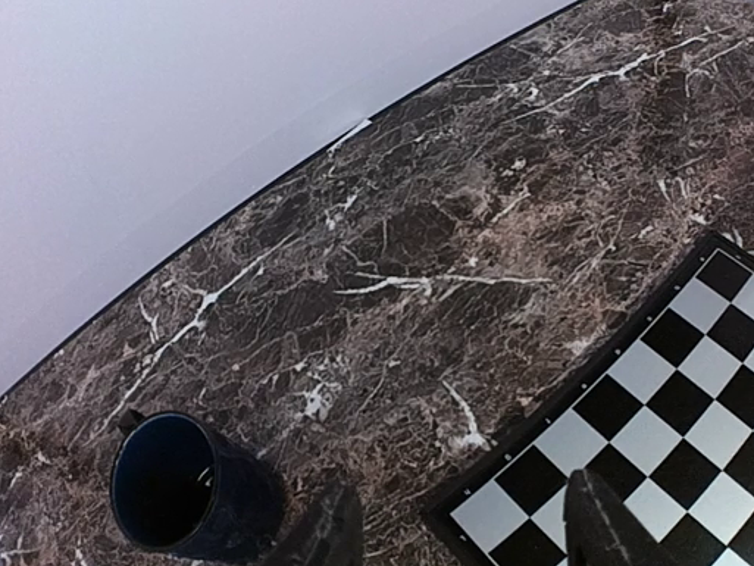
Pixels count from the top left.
fingertips → the navy mug: 30.5 cm
